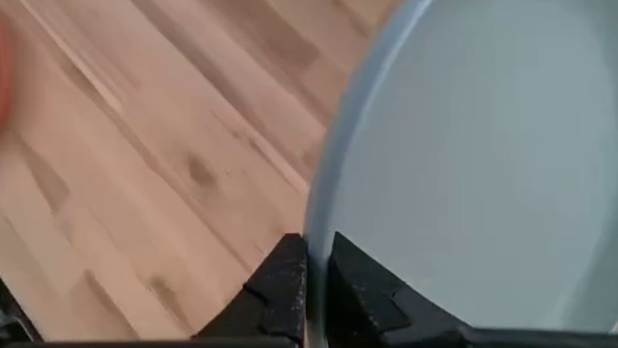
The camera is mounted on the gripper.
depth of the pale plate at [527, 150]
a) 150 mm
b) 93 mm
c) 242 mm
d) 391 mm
a)
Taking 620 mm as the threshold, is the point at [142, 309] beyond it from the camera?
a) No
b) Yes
a)
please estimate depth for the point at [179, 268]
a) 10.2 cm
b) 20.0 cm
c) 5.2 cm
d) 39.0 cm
d)
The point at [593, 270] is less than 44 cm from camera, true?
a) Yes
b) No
a)
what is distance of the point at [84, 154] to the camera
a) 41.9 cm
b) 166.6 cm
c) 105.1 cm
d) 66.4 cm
a)
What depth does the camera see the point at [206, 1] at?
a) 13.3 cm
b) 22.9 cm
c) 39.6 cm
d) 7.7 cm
c)
